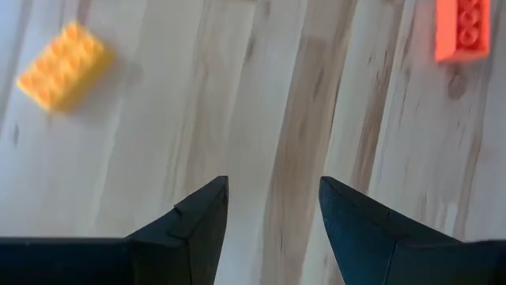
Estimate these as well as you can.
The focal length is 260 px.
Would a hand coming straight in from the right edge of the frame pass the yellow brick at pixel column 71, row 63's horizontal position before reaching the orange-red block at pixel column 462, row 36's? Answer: no
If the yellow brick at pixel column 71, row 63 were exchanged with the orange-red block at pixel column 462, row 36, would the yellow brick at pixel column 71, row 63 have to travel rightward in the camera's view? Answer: yes
